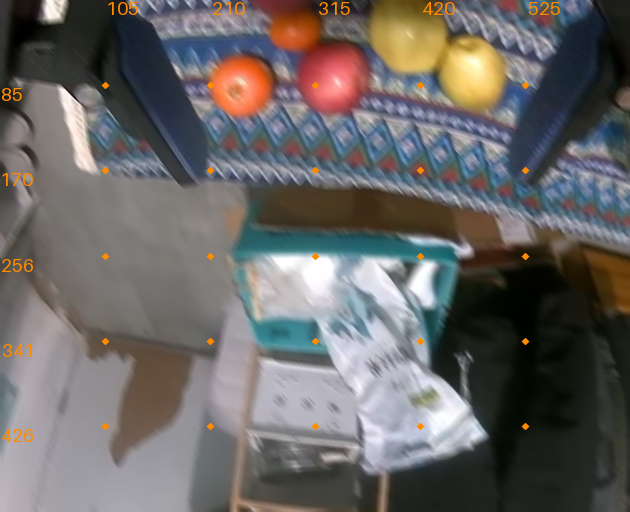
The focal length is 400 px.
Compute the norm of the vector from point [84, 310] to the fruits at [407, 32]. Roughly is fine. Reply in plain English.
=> Estimated: 176 cm.
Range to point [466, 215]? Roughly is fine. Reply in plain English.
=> I'd say 84 cm.
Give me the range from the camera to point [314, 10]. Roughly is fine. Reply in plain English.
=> About 34 cm from the camera.
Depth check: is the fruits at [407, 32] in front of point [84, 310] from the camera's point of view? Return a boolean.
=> True
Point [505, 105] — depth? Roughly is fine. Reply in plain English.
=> 37 cm.
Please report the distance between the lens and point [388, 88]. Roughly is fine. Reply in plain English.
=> Approximately 39 cm.
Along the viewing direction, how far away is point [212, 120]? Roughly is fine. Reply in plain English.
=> The camera is 44 cm from point [212, 120].
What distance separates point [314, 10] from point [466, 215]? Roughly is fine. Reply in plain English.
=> Looks like 62 cm.
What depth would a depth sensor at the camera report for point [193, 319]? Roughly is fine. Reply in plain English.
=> About 153 cm.
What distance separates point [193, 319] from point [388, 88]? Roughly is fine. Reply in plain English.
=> Straight line: 133 cm.
